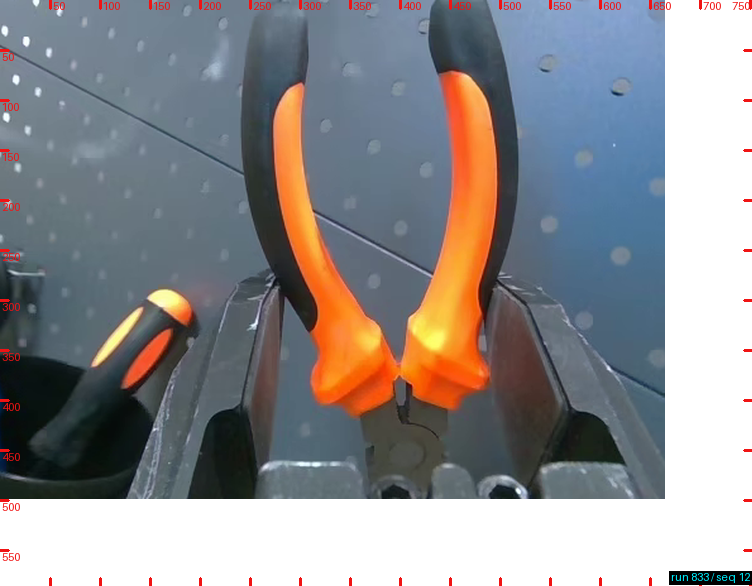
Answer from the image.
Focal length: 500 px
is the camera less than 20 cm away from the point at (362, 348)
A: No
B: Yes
B
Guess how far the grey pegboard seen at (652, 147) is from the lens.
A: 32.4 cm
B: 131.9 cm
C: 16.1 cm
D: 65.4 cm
C
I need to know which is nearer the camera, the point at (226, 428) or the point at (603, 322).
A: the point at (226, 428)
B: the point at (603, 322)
A
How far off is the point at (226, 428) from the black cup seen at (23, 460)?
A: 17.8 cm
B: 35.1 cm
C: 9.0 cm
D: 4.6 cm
A
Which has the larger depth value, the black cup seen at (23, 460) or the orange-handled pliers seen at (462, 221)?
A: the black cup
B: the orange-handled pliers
A
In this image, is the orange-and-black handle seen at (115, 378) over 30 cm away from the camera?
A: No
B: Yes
A
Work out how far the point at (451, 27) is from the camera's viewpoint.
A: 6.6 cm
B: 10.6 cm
B
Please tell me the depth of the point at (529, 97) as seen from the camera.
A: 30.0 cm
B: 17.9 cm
B
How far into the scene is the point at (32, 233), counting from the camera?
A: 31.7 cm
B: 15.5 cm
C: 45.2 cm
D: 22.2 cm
A
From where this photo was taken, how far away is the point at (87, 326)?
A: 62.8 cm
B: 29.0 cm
B
